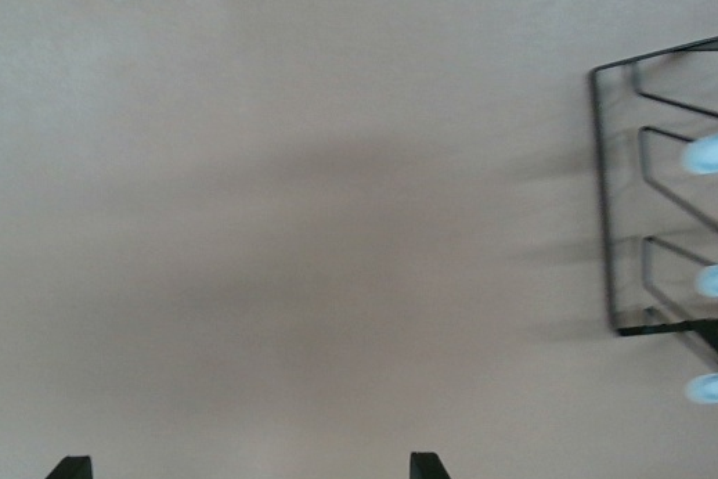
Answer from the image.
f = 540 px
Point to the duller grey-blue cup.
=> Duller grey-blue cup not visible.
from the fingertips, is the black cup holder at 652,200 under 100 centimetres away
(Y/N)
=> Y.
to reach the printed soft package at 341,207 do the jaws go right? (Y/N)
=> Not found.
